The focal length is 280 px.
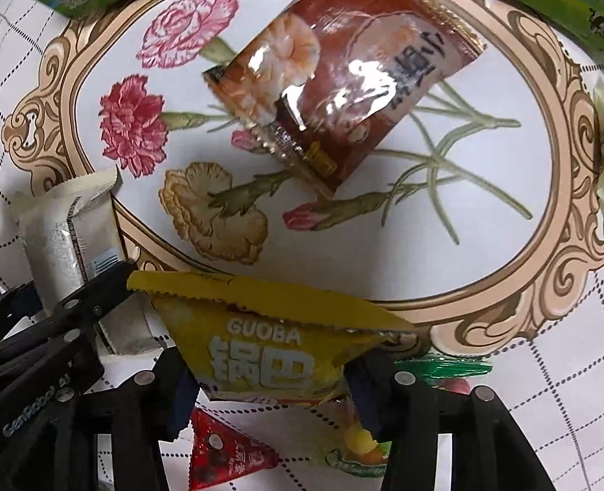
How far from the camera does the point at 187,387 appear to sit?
73 mm

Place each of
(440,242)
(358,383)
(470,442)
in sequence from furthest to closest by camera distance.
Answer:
1. (440,242)
2. (358,383)
3. (470,442)

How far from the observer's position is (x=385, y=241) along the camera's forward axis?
0.367 feet

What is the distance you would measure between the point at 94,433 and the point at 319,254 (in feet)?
0.342

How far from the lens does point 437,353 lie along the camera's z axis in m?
0.119

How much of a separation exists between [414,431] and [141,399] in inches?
2.73

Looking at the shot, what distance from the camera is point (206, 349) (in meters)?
0.072

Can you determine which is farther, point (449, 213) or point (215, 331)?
point (449, 213)

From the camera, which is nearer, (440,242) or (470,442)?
(470,442)

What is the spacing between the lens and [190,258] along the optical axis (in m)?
0.125

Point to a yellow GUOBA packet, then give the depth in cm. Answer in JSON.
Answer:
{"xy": [266, 342], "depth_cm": 7.3}

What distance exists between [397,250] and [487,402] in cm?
7.0

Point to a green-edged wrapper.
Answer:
[441,368]

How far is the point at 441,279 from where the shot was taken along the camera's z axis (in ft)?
0.362

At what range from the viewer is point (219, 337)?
7.2 cm

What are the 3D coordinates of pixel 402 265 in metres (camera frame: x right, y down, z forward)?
(0.042, 0.008, 0.113)

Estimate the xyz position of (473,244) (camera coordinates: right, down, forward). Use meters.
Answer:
(0.075, 0.000, 0.105)

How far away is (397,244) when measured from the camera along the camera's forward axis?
111mm

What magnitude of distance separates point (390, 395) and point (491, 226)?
0.272 feet

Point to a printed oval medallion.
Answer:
(561, 195)
